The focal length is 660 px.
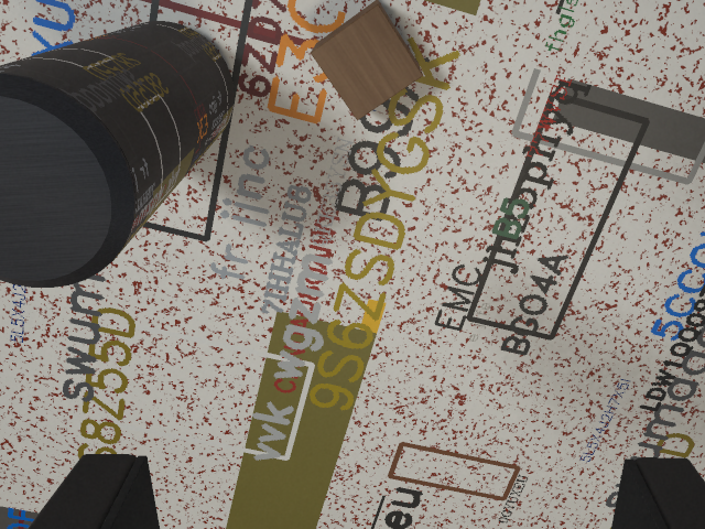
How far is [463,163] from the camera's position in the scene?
0.289m

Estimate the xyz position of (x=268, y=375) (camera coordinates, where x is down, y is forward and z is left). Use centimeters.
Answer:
(5.6, 33.9, 4.2)

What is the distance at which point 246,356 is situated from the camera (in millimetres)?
335

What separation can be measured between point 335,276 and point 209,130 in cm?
10.2

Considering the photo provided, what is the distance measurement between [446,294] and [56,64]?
20.1cm

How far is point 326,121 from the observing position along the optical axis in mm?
284

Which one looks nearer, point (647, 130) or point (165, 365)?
point (647, 130)

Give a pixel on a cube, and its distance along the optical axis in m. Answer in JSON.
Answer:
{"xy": [367, 60], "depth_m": 0.243}

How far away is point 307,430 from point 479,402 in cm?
9.2

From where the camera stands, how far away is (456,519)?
0.378 m

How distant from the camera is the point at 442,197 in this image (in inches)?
11.67

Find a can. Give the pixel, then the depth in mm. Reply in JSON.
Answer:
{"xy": [69, 150], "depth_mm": 154}

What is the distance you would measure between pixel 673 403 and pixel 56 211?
1.020ft

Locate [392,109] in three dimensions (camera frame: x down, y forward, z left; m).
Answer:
(-0.065, 0.280, -0.017)

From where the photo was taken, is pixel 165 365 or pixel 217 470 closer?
pixel 165 365

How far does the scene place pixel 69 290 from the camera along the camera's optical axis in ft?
1.055

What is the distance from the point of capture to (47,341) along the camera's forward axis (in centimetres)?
33.4

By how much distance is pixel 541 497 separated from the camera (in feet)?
1.213

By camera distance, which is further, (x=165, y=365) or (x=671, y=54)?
(x=165, y=365)
